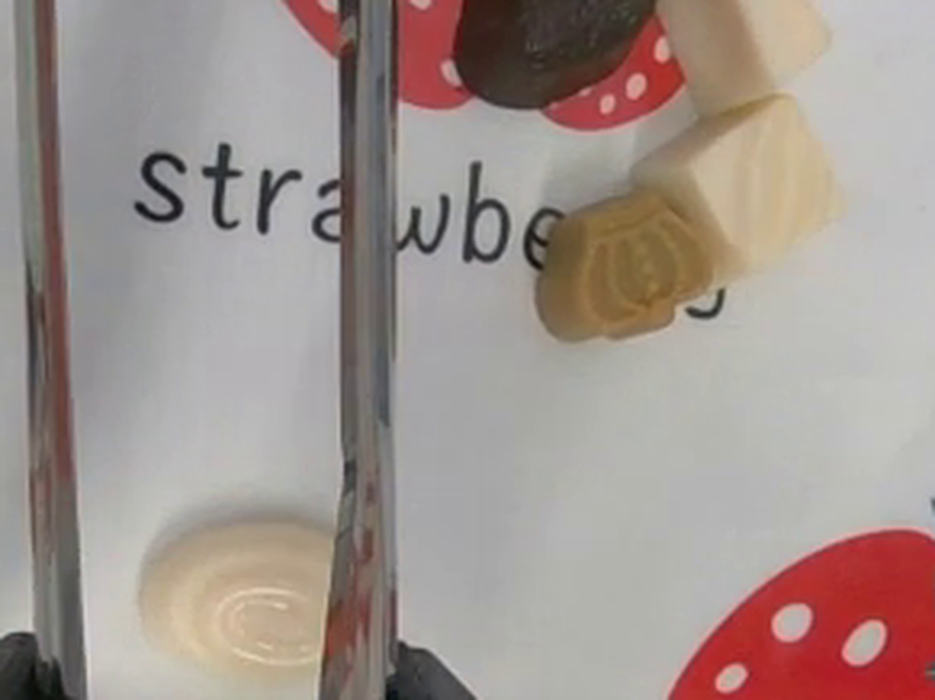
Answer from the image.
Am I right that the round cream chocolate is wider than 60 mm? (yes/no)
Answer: no
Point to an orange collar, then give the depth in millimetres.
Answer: orange collar not found
